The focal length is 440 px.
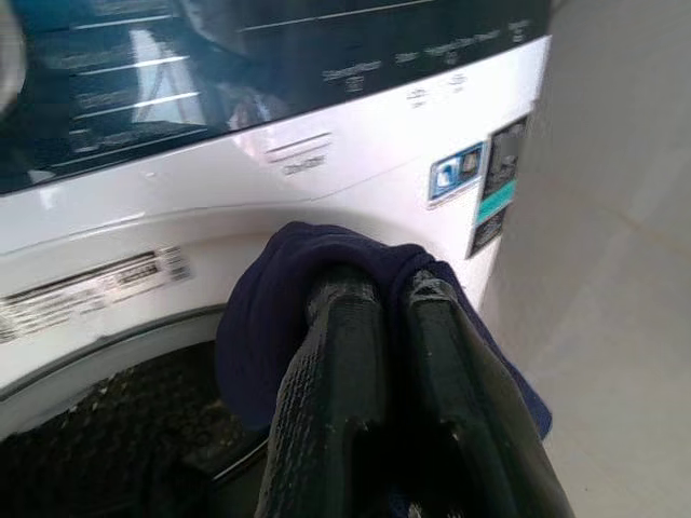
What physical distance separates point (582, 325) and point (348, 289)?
0.470 metres

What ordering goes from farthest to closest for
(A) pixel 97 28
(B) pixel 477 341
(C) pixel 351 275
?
1. (A) pixel 97 28
2. (C) pixel 351 275
3. (B) pixel 477 341

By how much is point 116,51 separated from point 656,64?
0.353 metres

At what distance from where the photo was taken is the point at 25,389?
0.207 m

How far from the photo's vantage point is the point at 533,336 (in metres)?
0.535

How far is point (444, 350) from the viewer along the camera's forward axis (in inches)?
2.48

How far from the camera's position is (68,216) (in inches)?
6.16

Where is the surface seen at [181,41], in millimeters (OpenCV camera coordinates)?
(-58, -73, 149)

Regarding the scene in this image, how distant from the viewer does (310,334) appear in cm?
7.4

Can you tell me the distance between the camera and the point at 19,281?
0.541 ft

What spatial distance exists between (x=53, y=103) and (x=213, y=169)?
0.057m

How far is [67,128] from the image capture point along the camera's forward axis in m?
0.140

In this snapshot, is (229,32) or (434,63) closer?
(229,32)

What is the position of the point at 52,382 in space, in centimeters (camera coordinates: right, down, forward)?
(-14.7, 6.4, 21.3)

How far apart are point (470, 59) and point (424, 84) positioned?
1.32 inches

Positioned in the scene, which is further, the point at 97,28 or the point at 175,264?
the point at 175,264

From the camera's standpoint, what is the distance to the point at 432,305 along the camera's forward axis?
7.2 cm
